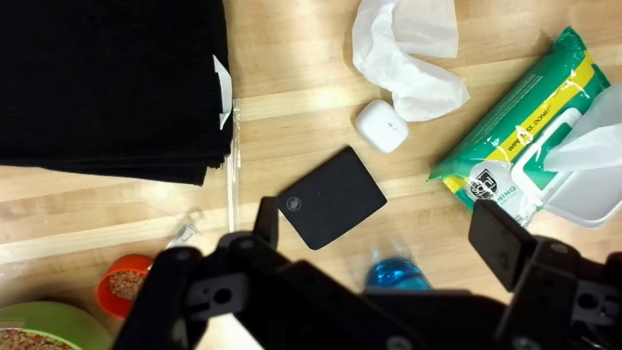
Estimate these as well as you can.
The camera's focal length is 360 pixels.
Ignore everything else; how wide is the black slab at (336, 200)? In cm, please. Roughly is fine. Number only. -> 12
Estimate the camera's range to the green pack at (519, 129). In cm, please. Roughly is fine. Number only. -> 41
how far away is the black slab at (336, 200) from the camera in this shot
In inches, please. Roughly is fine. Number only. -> 18
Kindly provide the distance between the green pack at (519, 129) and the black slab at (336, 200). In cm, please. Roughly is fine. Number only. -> 23
